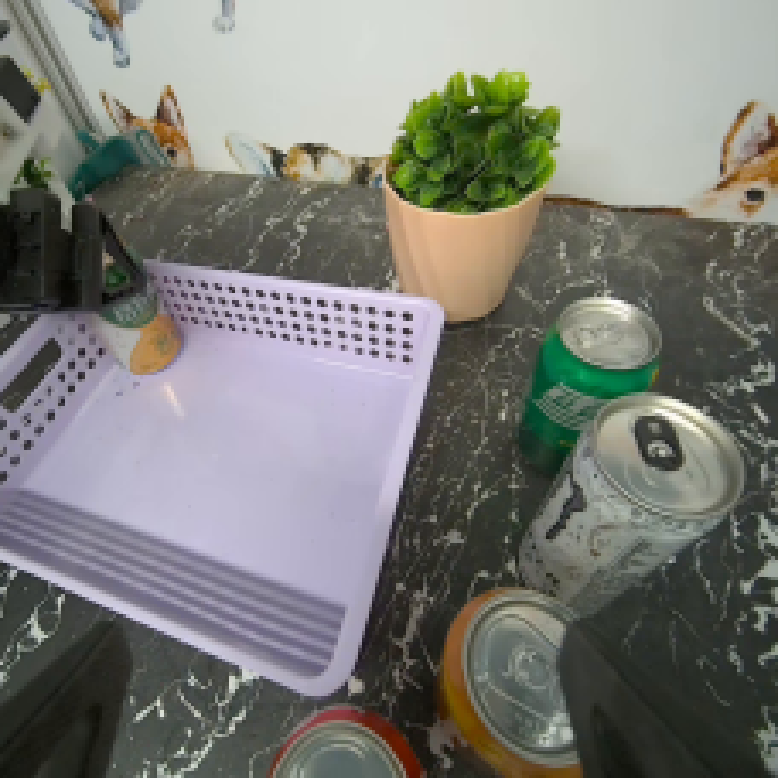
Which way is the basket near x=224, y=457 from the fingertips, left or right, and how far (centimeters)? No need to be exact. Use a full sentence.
The sideways correction needed to align the end effector with the basket near x=224, y=457 is 11 cm left.
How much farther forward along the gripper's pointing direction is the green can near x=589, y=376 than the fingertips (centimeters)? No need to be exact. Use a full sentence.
The green can near x=589, y=376 lies ahead of the gripper tips, along the gripper axis, by 16 cm.
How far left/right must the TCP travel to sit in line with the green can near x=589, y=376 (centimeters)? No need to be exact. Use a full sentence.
The TCP must translate sideways to align with the green can near x=589, y=376, by 14 cm right.
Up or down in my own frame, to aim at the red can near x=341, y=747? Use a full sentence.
For the jaws to point directly at the red can near x=341, y=747, the camera frame direction is down.
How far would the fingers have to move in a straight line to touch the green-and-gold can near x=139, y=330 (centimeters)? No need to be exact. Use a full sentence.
The Euclidean distance from the gripper fingertips to the green-and-gold can near x=139, y=330 is 37 cm.
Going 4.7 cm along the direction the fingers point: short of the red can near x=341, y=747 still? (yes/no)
no
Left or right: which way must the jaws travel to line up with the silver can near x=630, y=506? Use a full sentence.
From the hand's current position, the silver can near x=630, y=506 is to the right.
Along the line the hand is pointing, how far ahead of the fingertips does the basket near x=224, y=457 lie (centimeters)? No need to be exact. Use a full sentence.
The forward offset of the basket near x=224, y=457 from the gripper's fingertips along the approach axis is 25 cm.
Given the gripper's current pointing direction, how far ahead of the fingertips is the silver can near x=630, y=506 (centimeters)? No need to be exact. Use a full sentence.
Measured along the approach axis, the fingertips are short of the silver can near x=630, y=506 by 7 cm.
